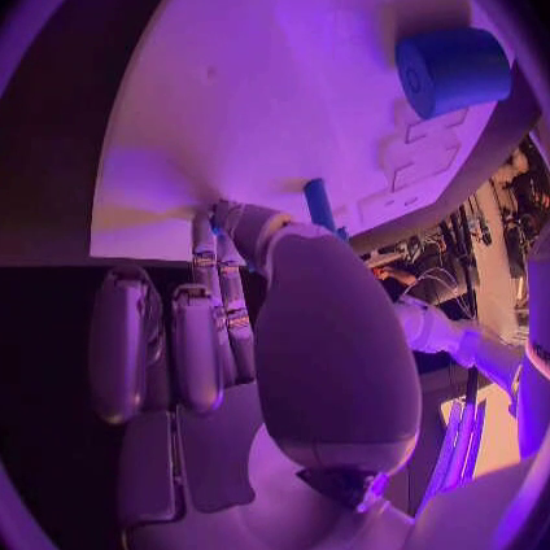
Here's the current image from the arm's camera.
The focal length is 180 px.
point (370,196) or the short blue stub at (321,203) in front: the short blue stub at (321,203)
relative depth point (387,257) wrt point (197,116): 141.1 centimeters
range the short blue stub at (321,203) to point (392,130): 7.5 centimeters
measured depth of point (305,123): 8.7 centimeters
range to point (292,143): 9.9 centimeters
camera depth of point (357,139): 10.4 centimeters
